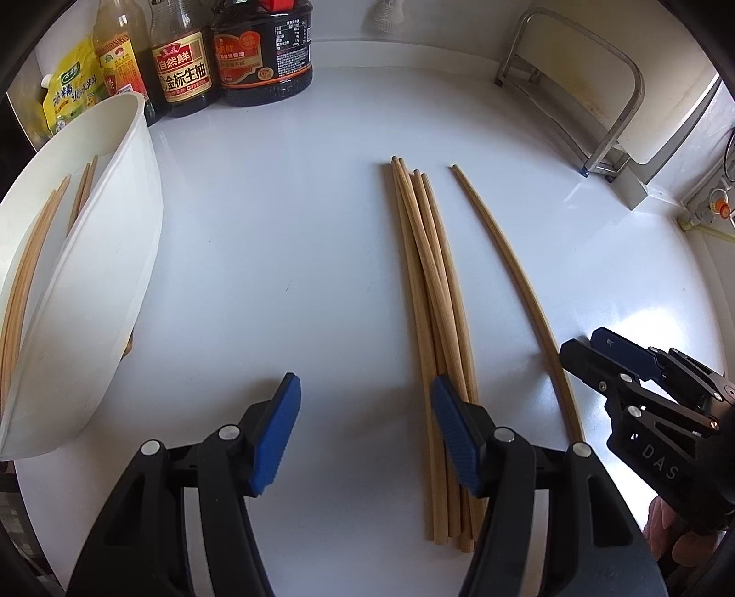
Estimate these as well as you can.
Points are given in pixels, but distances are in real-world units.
Find the distance between the spot at pixel (219, 450) and the spot at pixel (195, 504). Answer in a sentence.
Answer: The spot at pixel (219, 450) and the spot at pixel (195, 504) sit about 79 millimetres from each other.
Order the spot at pixel (219, 450) and the spot at pixel (154, 193) by distance to the camera: which is closest? Answer in a sentence.
Answer: Of the spot at pixel (219, 450) and the spot at pixel (154, 193), the camera is closer to the spot at pixel (219, 450).
the spot at pixel (479, 117) or the spot at pixel (195, 504) nearer to camera
Answer in a sentence.
Answer: Of the spot at pixel (479, 117) and the spot at pixel (195, 504), the camera is closer to the spot at pixel (195, 504).
Looking at this photo, what's the depth of the spot at pixel (312, 206)? Answer in a sentence.
Answer: Seen from the camera, the spot at pixel (312, 206) lies at a depth of 165 millimetres.
